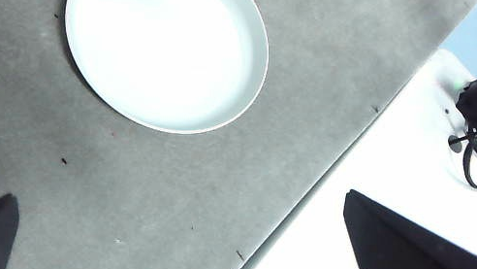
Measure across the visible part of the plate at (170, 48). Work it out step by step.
Physical size ≈ 18.6 cm
Edges: (66, 27), (268, 57)
Size in the image = √((268 − 66)² + (57 − 27)²) = 204 px
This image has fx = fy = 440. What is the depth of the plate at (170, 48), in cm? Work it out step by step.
Distance = focal length × physical size / size in the image = 440 × 18.6 / 204 = 40.1 cm
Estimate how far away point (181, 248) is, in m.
0.35
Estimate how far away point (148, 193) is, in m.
0.35
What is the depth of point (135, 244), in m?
0.33
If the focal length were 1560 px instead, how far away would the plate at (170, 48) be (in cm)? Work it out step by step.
Distance = focal length × physical size / size in the image = 1560 × 18.6 / 204 = 142.2 cm
